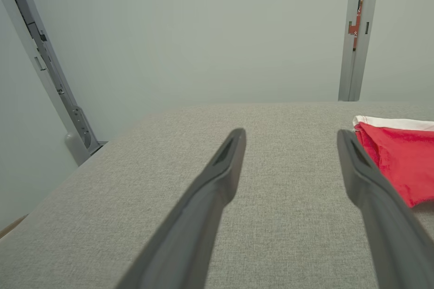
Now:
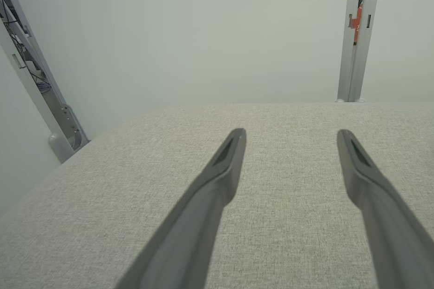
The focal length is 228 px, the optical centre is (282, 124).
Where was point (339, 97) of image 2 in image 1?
[339, 98]
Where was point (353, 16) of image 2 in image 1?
[352, 23]
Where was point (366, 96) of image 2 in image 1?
[365, 97]
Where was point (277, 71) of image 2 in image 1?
[281, 74]
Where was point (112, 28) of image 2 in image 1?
[126, 33]
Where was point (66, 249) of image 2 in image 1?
[114, 222]
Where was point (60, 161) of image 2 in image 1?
[75, 160]
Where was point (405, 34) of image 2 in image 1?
[400, 39]
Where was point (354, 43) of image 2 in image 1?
[353, 49]
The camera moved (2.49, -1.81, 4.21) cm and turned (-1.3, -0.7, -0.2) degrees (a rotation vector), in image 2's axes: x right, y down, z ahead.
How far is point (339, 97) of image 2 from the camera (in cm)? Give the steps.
In image 1: (339, 98)
Lens distortion: small
Without the rotation = (339, 98) rotated by (1.3, 0.7, 0.2) degrees = (342, 93)
Disparity in y = 93 − 97 = -4 px, too small to triangulate
Depth by eye ≈ 77.4 cm
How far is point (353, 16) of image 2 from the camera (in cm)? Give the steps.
In image 1: (352, 23)
Lens distortion: small
Without the rotation = (352, 23) rotated by (1.3, 0.7, 0.2) degrees = (356, 17)
Disparity in x = 356 − 353 = 3 px, too small to triangulate
Depth by eye ≈ 64.2 cm
